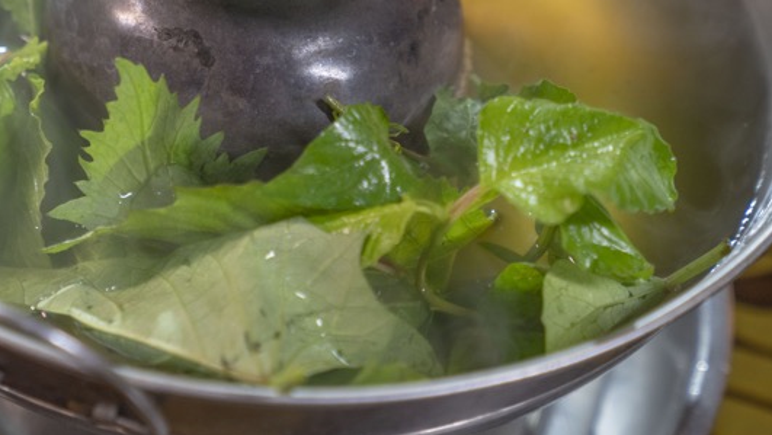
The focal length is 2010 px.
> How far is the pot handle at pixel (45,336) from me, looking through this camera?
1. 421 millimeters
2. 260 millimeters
1. 421 millimeters
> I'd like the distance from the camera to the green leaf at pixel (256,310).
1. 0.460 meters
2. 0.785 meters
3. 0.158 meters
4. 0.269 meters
1. 0.460 meters
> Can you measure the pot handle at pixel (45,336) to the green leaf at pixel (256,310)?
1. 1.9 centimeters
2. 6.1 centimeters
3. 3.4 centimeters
2. 6.1 centimeters
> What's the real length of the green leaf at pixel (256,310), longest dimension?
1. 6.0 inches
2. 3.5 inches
2. 3.5 inches
